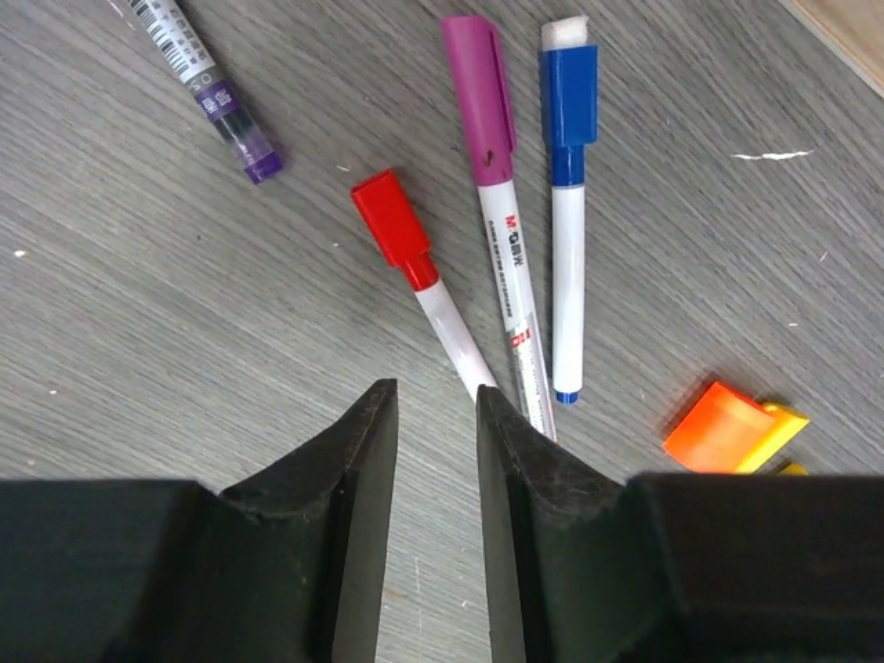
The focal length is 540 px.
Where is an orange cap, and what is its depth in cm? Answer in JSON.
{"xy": [725, 424], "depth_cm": 18.6}
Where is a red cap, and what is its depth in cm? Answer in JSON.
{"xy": [391, 220], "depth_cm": 14.6}
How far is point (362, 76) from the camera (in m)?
0.141
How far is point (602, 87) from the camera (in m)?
0.148
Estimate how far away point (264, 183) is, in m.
0.150
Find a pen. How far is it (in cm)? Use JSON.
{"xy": [167, 26], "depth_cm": 12.4}
